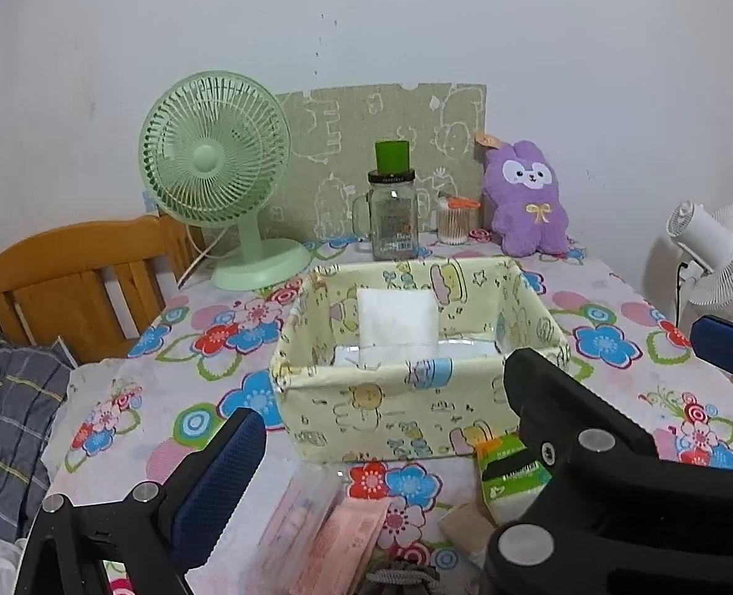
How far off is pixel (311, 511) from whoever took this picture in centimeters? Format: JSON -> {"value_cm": 23.7}
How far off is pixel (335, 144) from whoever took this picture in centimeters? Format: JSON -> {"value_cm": 65.2}
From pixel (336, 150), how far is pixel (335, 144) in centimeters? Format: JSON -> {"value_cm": 1.2}
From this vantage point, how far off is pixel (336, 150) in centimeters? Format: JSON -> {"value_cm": 65.8}
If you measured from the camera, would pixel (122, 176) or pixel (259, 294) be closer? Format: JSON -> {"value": "pixel (259, 294)"}
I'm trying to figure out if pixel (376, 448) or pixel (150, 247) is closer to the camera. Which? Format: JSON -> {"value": "pixel (376, 448)"}
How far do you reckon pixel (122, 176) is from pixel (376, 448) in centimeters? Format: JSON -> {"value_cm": 74.5}
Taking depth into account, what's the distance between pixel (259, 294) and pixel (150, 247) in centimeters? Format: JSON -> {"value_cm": 33.3}
